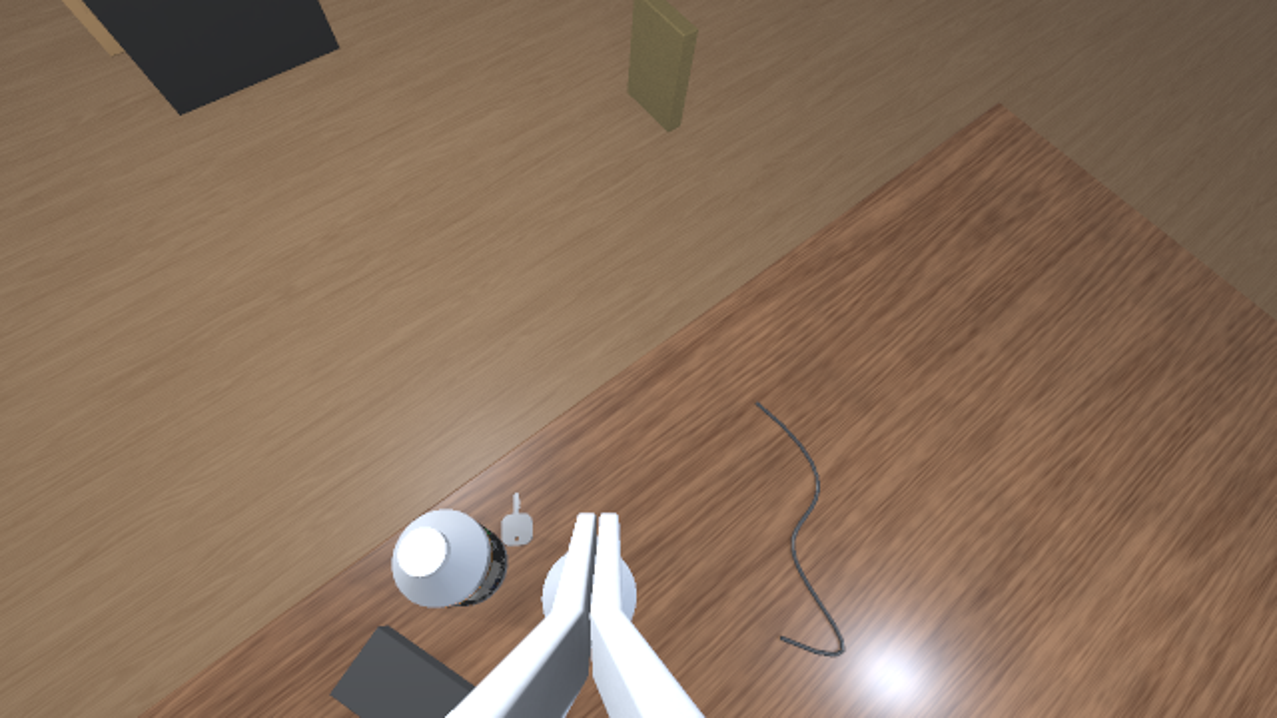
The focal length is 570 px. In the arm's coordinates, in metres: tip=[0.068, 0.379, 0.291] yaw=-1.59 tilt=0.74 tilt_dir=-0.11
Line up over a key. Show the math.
Key: at (515, 525)
Going straight down, the gripper lands at: (594, 579)
Error right in the image ≈ -0.072 m
Error up in the image ≈ 0.052 m
Image right, in the arm's axes = (cos(yaw), sin(yaw)) = (cos(-1.59), sin(-1.59)) = (-0.019, -1.000)
Image up, in the arm's axes = (-sin(yaw), cos(yaw)) = (1.000, -0.019)
Move = error right * image right + error up * image up = -0.072 * (-0.019, -1.000) + 0.052 * (1.000, -0.019) = (0.053, 0.071) m
Target = tip + move = (0.068, 0.379) + (0.053, 0.071) = (0.121, 0.450) m
Distance to move = sqrt(0.053^2 + 0.071^2) = 0.089 m
Lined up before the move (within 0.02 m)? 0.089 >= 0.02, so no
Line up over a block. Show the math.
Block: at (400, 681)
Going straight down, the gripper lands at: (594, 579)
Error right in the image ≈ -0.150 m
Error up in the image ≈ -0.069 m
Image right, in the arm's axes = (cos(yaw), sin(yaw)) = (cos(-1.59), sin(-1.59)) = (-0.019, -1.000)
Image up, in the arm's axes = (-sin(yaw), cos(yaw)) = (1.000, -0.019)
Move = error right * image right + error up * image up = -0.150 * (-0.019, -1.000) + (-0.069) * (1.000, -0.019) = (-0.066, 0.151) m
Target = tip + move = (0.068, 0.379) + (-0.066, 0.151) = (0.002, 0.530) m
Distance to move = sqrt((-0.066)^2 + 0.151^2) = 0.165 m
Lined up before the move (within 0.02 m)? 0.165 >= 0.02, so no
